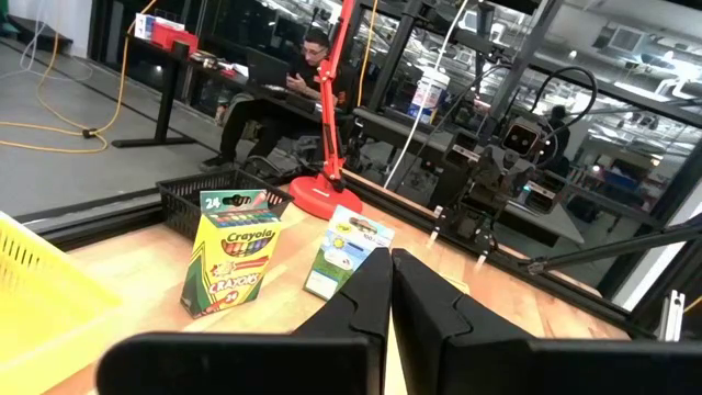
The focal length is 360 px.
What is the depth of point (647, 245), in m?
0.638
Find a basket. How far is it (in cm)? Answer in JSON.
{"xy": [59, 311], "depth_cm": 26.0}
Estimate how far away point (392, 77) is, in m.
1.180
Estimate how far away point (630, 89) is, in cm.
291.6
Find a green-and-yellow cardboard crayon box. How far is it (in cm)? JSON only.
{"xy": [239, 226], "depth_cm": 30.8}
